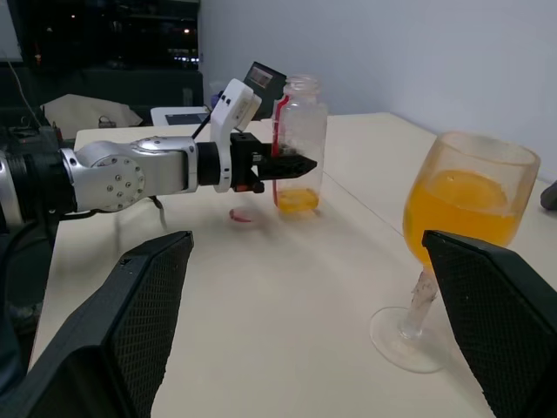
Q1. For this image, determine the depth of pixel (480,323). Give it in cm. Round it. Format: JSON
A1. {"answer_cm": 8}

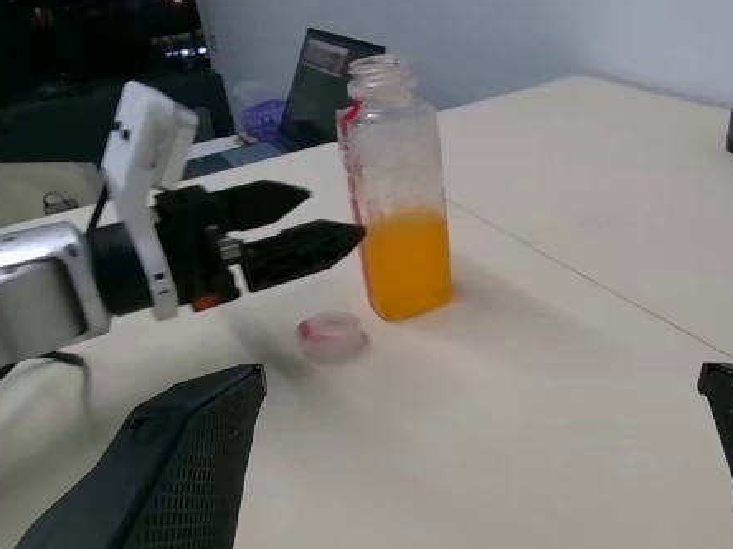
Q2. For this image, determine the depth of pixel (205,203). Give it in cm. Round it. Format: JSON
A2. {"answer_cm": 34}

